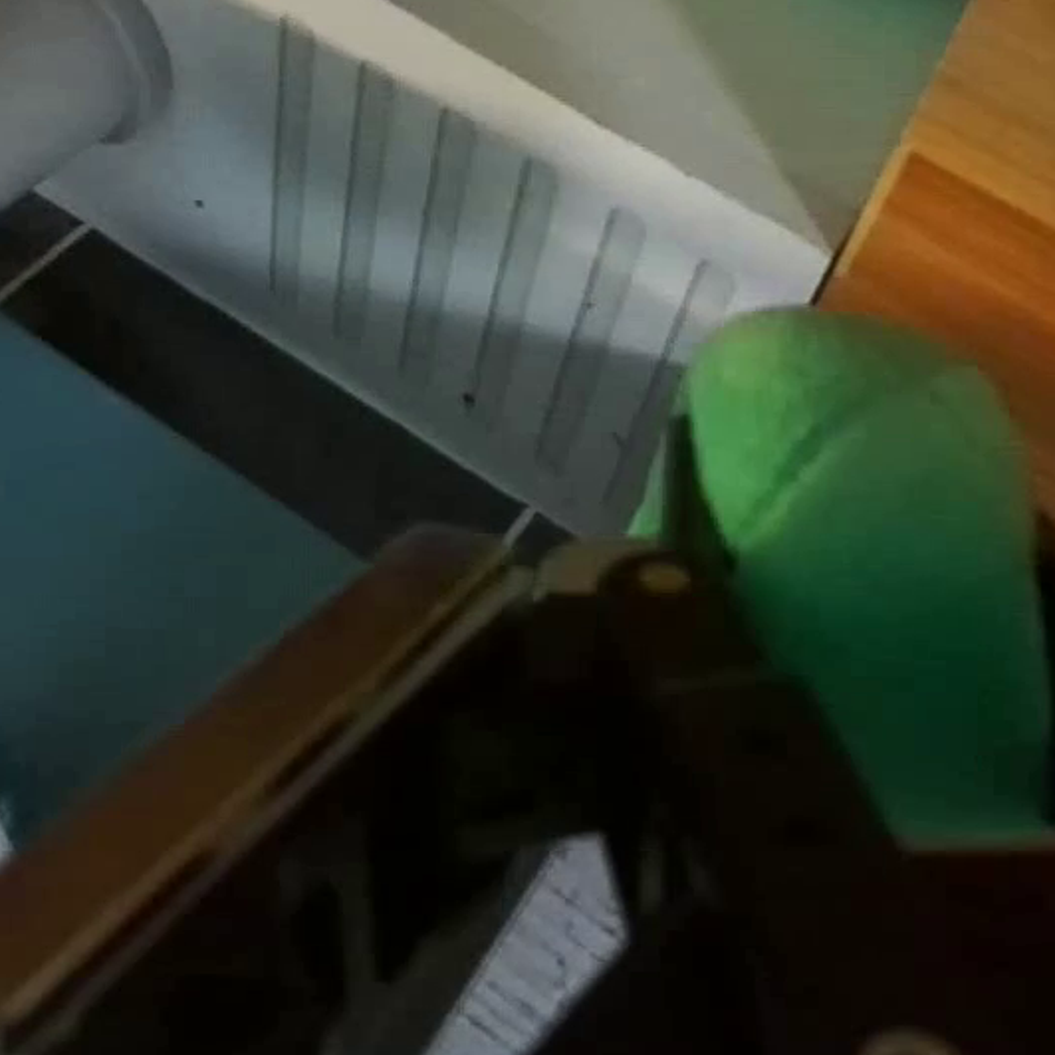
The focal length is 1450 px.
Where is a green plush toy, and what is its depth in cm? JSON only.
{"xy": [857, 451], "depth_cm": 13.2}
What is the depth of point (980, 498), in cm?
13.0
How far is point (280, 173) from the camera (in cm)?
31.1
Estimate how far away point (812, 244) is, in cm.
24.0
